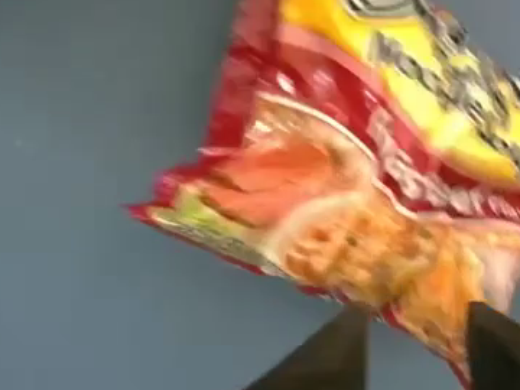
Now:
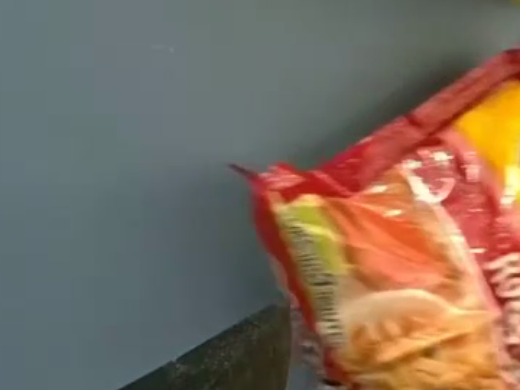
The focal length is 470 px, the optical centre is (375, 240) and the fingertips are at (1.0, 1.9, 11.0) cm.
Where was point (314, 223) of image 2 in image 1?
[195, 211]
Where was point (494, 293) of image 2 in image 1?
[379, 155]
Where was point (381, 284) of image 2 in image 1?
[276, 218]
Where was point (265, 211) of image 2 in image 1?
[156, 226]
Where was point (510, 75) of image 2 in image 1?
out of view
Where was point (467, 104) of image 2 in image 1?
out of view
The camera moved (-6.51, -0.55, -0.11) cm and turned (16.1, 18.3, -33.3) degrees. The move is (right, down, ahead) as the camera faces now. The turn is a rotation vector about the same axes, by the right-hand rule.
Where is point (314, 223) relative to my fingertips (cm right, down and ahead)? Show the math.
Same point in image 1: (195, 211)
Lens distortion: small
Without the rotation = (195, 211) rotated by (-16.1, -18.3, 33.3) degrees = (21, 184)
Shift in x = 21 − 314 = -293 px
Pixels from centre = 21 − 375 = -354 px
Depth = (focal length × move right − pixels from centre × move ahead) / shift = (470 × (-6.51) − (-354) × (-0.11)) / (-293) = (-3059.7 − 38.94) / (-293) = -3098.64 / (-293) = 10.6 cm
Right of the camera = (x − centre x) × depth / focal length = (314 − 375) × 10.6 / 470 = -1.4 cm
Down from the camera = (y − centre y) × depth / focal length = (223 − 240) × 10.6 / 470 = -0.4 cm
From the fingertips = (right, down, depth) − fingertips = (-1.4, -0.4, 10.6) − (1.0, 1.9, 11.0) = (-2.4, -2.3, -0.4) cm
Between the fingers? no
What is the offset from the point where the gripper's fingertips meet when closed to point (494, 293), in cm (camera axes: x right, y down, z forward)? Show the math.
Same point in image 1: (379, 155)
Lens distortion: small
Without the rotation = (379, 155) rotated by (-16.1, -18.3, 33.3) degrees = (243, 254)
Shift in x = 243 − 494 = -251 px
Pixels from centre = 243 − 375 = -132 px
Depth = (focal length × move right − pixels from centre × move ahead) / shift = (470 × (-6.51) − (-132) × (-0.11)) / (-251) = (-3059.7 − 14.52) / (-251) = -3074.22 / (-251) = 12.2 cm
Right of the camera = (x − centre x) × depth / focal length = (494 − 375) × 12.2 / 470 = 3.1 cm
Down from the camera = (y − centre y) × depth / focal length = (293 − 240) × 12.2 / 470 = 1.4 cm
From the fingertips = (right, down, depth) − fingertips = (3.1, 1.4, 12.2) − (1.0, 1.9, 11.0) = (2.1, -0.5, 1.2) cm
Between the fingers? maybe
